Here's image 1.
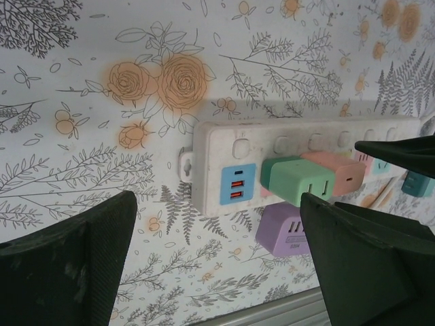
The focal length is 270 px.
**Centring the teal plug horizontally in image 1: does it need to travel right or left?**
left

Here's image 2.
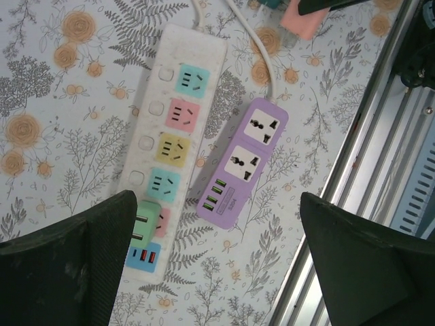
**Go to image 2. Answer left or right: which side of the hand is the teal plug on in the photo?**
left

